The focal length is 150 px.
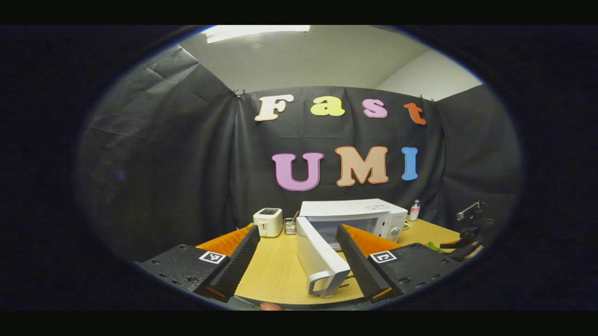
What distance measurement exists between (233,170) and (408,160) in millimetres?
1135

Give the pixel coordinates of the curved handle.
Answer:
(322,283)

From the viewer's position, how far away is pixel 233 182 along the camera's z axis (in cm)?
87.8

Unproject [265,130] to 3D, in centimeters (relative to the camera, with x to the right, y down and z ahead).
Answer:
(-20.6, -28.3, 86.4)

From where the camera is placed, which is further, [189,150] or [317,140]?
[317,140]

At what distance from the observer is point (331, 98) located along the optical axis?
83.5cm

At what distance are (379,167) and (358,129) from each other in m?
0.293

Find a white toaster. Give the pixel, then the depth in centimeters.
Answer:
(268, 222), 64.3 centimeters

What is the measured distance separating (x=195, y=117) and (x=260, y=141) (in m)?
0.428

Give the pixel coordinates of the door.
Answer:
(319, 259)

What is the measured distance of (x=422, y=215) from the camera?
2.285 ft

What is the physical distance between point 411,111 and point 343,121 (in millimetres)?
576

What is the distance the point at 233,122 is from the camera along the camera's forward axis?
2.884 ft

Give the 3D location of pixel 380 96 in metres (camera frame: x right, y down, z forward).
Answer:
(0.575, -0.609, 0.820)

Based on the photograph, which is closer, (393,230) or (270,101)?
(393,230)

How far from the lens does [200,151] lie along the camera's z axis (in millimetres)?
674

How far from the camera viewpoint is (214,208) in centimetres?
75.2

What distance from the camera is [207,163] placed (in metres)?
0.731

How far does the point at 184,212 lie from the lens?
0.551 m

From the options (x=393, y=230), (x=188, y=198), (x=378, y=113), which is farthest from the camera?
(x=378, y=113)
